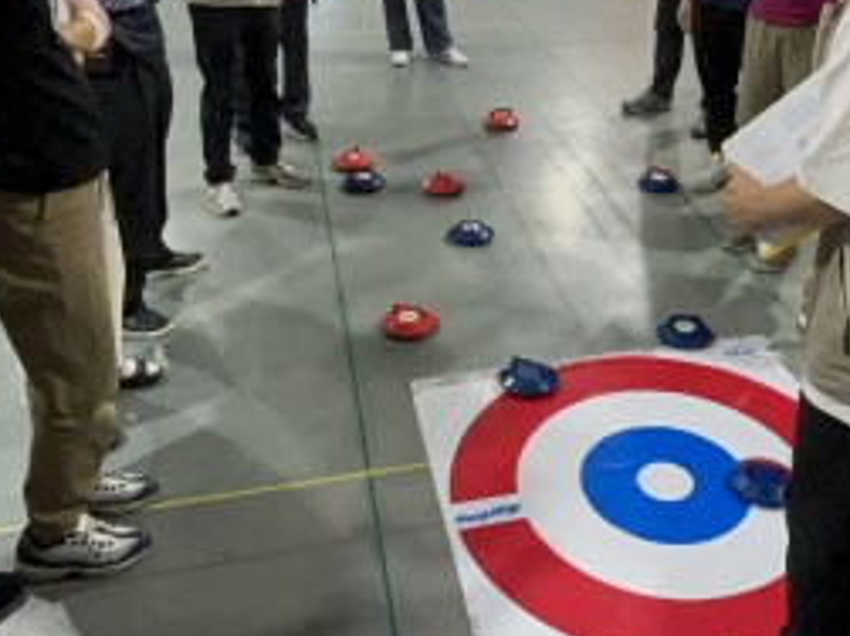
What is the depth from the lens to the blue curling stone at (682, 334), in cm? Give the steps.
Edge pixels: (656, 334), (715, 334)
True size across the line of sight: about 20.2 cm
Size in the image = 715 - 656 = 59 px
Focal length: about 980 px
Depth = focal length * true size / size in the image = 980 * 20.2 / 59 = 335.5 cm
